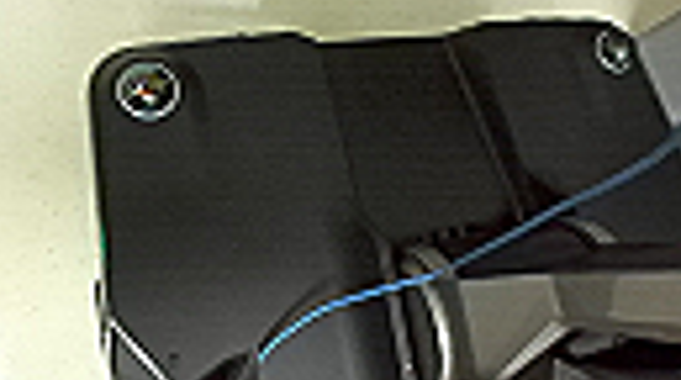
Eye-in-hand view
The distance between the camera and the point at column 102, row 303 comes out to 38.4 centimetres.
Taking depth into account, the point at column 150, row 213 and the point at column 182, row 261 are 4.9 centimetres apart.
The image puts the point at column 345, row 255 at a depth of 42.1 centimetres.
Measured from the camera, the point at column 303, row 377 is 39.3 centimetres away.
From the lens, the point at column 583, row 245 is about 39.7 centimetres away.
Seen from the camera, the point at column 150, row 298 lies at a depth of 39.2 centimetres.
